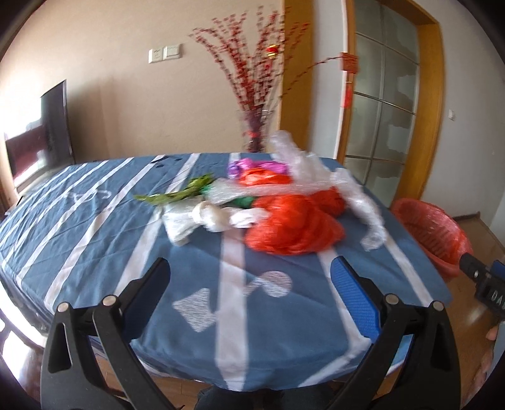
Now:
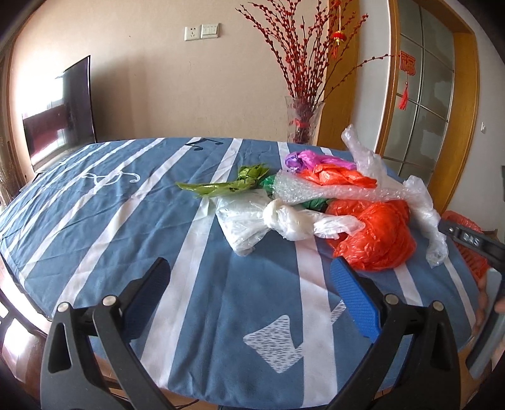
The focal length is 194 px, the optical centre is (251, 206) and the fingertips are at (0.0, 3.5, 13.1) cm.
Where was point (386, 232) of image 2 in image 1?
[290, 218]
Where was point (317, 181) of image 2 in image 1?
[246, 184]
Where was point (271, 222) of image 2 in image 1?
[199, 219]
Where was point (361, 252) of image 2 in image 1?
[264, 236]
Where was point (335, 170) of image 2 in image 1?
[259, 172]
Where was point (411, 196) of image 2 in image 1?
[338, 187]
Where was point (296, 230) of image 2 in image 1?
[215, 223]
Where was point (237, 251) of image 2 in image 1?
[175, 243]
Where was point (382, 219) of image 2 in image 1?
[287, 208]
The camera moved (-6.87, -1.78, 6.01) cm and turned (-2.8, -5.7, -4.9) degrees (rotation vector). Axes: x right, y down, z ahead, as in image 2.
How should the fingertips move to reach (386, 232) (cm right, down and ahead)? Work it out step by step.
Same point in image 1: (290, 218)
Lens distortion: too large to triangulate
Estimated depth: about 15.9 cm
Right of the camera: about 13.5 cm
Down from the camera: about 2.6 cm
Offset = (right, down, depth) - fingertips = (13.5, 2.6, 15.9) - (0.0, 3.5, 13.1) = (13.5, -0.9, 2.8) cm
Between the fingers? no
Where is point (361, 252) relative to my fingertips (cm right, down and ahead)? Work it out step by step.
Same point in image 1: (264, 236)
Lens distortion: too large to triangulate
Estimated depth: about 15.6 cm
Right of the camera: about 10.3 cm
Down from the camera: about 4.3 cm
Offset = (right, down, depth) - fingertips = (10.3, 4.3, 15.6) - (0.0, 3.5, 13.1) = (10.3, 0.8, 2.5) cm
Between the fingers? no
